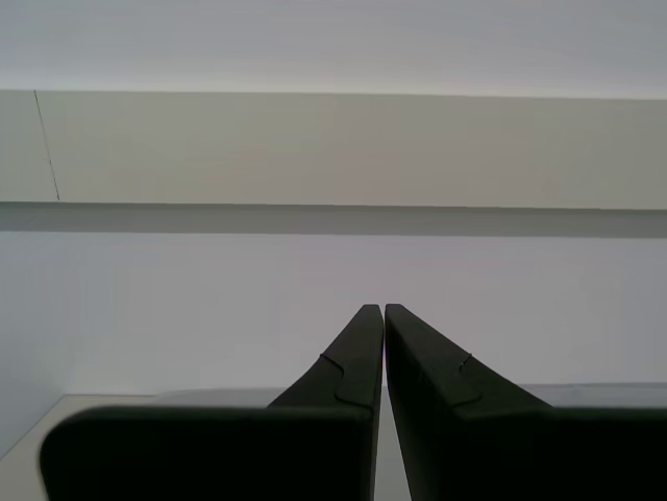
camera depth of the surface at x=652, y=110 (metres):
0.436
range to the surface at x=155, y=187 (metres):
0.445
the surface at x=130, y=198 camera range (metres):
0.449
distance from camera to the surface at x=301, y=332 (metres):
0.565
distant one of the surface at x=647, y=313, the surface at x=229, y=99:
surface at x=647, y=313
